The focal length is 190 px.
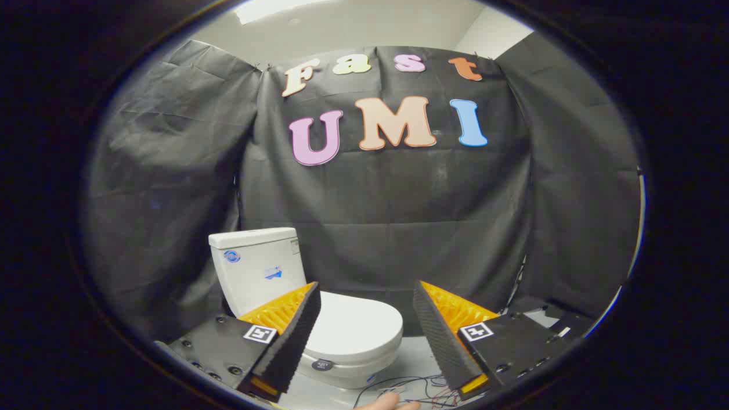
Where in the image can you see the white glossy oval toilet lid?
(355, 329)

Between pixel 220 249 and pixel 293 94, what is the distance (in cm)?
103.3

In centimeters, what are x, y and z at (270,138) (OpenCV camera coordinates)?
(-54.7, -44.4, 94.4)

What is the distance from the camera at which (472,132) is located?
0.738 meters

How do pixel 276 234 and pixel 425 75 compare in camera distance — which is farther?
pixel 425 75

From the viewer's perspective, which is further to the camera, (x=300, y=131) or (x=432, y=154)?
(x=300, y=131)

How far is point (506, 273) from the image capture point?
0.681m

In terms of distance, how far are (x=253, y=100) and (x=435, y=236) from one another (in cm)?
141.5

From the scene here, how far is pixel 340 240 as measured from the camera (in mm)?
845

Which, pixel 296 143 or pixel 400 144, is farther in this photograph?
pixel 296 143

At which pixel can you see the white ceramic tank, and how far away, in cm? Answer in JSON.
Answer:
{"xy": [256, 262], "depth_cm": 50.7}

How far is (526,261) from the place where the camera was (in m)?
0.672

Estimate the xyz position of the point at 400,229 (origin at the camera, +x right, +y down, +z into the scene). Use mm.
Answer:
(156, 122, 804)

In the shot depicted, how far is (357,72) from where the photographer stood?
32.10 inches

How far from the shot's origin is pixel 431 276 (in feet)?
2.453

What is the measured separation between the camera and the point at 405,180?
800 millimetres

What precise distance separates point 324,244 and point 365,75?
3.404ft

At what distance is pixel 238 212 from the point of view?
910 mm

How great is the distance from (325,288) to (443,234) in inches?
24.71
